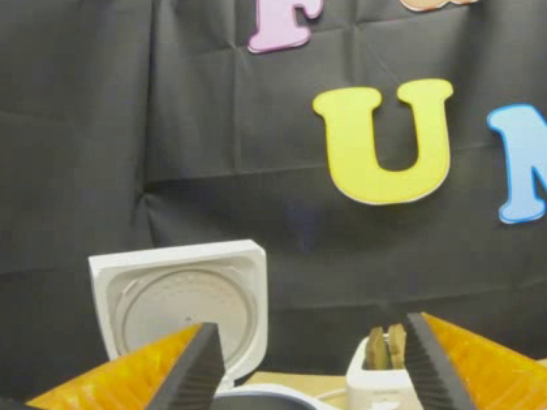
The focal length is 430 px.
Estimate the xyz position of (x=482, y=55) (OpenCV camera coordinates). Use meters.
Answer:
(0.515, -0.405, 0.865)

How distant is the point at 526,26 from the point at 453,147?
42.0cm

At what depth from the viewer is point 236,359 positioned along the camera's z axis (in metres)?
0.63

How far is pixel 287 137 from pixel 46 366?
0.92m

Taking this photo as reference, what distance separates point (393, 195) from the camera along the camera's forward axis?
0.95 m

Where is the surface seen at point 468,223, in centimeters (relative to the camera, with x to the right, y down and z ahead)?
(44.4, 6.0, 88.3)

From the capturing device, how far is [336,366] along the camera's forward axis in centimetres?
100.4

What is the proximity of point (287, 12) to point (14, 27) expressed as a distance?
77.4cm

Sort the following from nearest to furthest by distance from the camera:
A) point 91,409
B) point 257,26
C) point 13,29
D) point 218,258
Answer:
point 91,409, point 218,258, point 13,29, point 257,26

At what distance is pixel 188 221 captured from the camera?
114.9cm

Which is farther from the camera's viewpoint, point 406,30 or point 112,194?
point 112,194

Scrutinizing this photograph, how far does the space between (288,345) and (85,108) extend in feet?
2.98

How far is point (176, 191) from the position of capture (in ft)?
3.84

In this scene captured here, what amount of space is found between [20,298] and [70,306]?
0.15m

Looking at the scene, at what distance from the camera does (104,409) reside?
9.4 centimetres

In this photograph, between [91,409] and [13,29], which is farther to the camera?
[13,29]

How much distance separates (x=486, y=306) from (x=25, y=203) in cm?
111.1

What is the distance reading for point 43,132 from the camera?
3.046 ft

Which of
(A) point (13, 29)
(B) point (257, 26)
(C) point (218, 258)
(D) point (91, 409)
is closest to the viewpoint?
(D) point (91, 409)

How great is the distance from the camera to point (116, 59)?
3.781ft

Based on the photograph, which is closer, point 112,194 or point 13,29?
point 13,29

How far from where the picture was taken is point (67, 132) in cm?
99.5

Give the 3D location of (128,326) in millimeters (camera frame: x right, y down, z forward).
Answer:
(-197, 192, 524)
